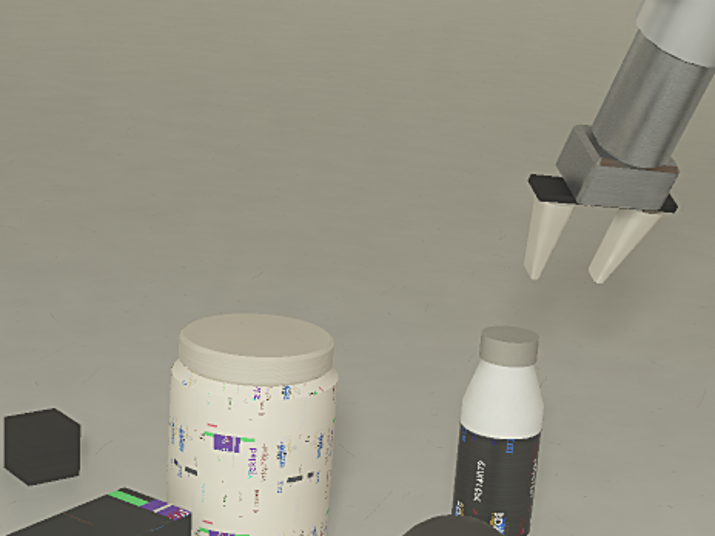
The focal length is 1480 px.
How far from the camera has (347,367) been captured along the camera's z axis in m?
1.078

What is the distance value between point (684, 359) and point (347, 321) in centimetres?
27.2

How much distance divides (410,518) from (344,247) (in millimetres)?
631

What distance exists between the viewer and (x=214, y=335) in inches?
29.16

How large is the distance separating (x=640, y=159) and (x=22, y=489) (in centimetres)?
39.3

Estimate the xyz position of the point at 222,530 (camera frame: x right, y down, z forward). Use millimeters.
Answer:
(-66, 129, 729)

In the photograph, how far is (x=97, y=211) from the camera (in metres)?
1.501

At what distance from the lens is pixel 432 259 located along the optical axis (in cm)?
141.3

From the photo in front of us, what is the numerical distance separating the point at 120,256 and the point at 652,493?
0.617m

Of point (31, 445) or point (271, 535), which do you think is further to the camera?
point (31, 445)

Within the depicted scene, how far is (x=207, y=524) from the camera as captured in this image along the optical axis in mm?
731

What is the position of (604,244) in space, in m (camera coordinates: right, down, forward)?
(0.154, -0.015, 0.916)

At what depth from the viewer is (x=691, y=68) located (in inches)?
31.48

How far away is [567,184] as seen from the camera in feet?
2.832

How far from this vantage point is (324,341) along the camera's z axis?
2.439 feet
